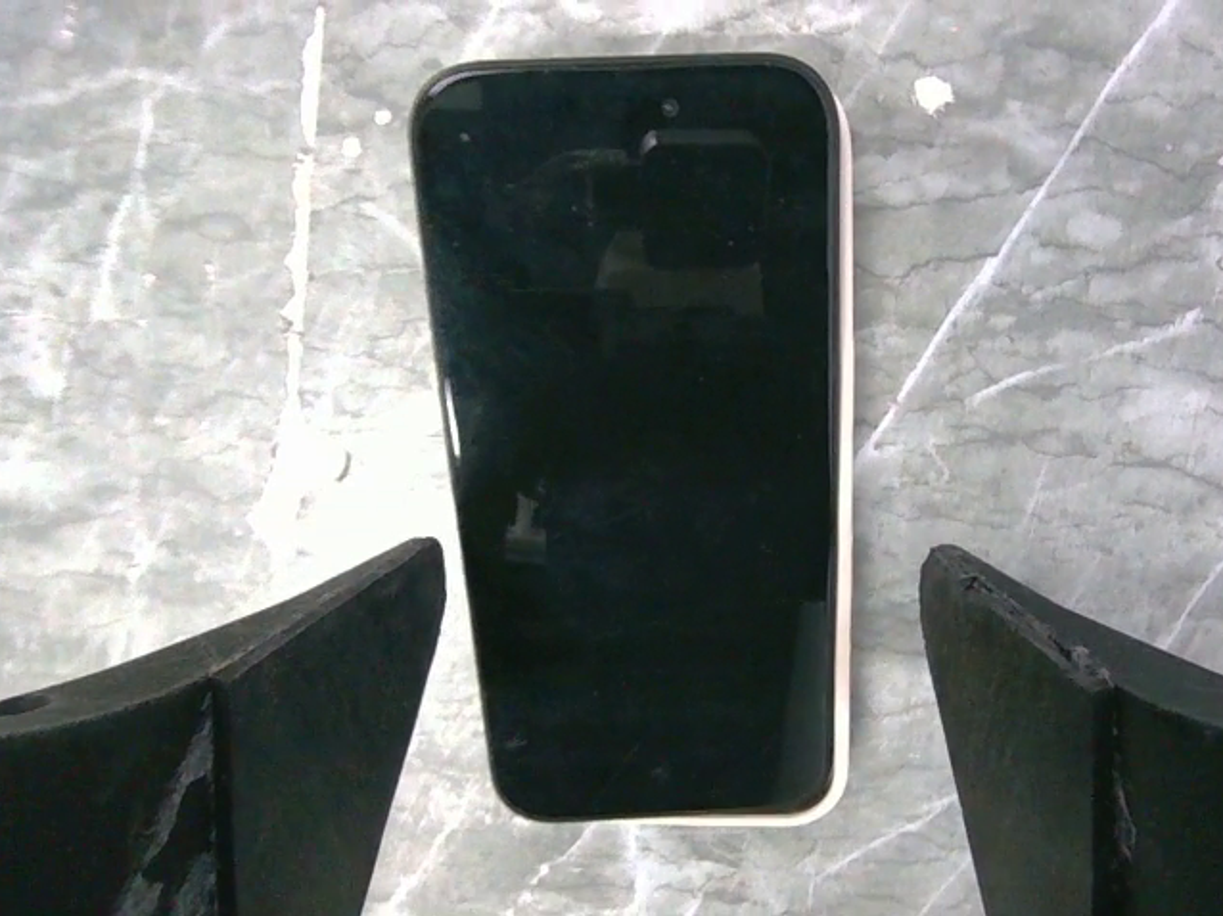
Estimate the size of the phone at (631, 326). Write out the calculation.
Real size ~ 14.4 cm
Opposite edges: (629, 59), (637, 820)
Size in the image = sqrt((637 - 629)**2 + (820 - 59)**2) = 761 px
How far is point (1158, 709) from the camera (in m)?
0.07
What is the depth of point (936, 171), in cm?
15.6
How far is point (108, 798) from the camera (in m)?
0.07
